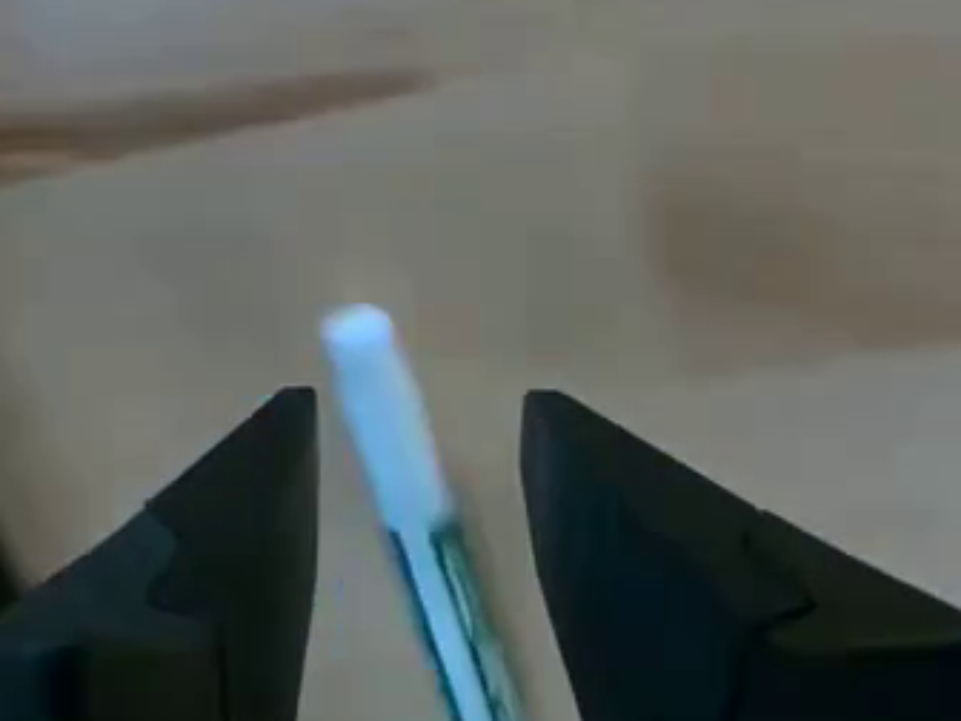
Laterally, the marker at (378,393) lies away from the gripper tips by 0.006 m to the left.
In the gripper's forward direction, the gap from the tips to the marker measures 0.023 m.
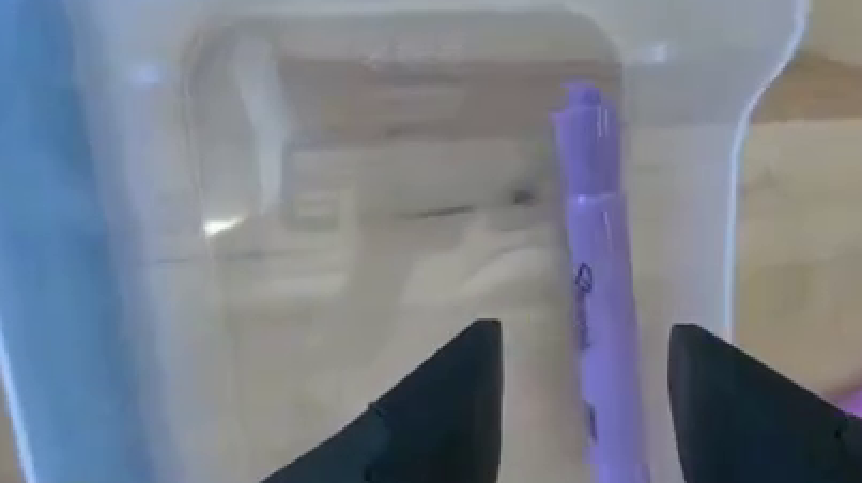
In the gripper's forward direction, the gap from the tips to the purple marker at (585,122) measures 0.090 m.
